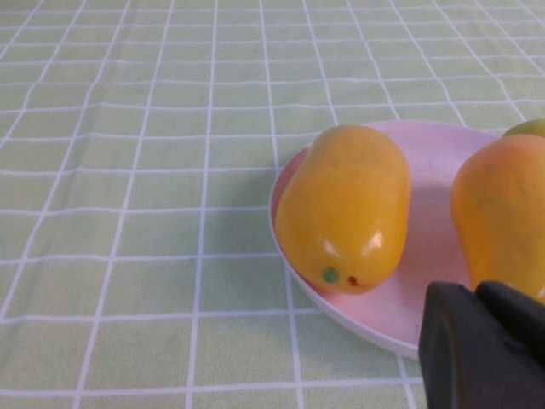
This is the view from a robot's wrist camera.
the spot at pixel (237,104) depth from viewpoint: 41 centimetres
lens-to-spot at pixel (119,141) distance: 37 centimetres
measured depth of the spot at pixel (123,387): 23 centimetres
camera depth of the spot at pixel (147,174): 34 centimetres
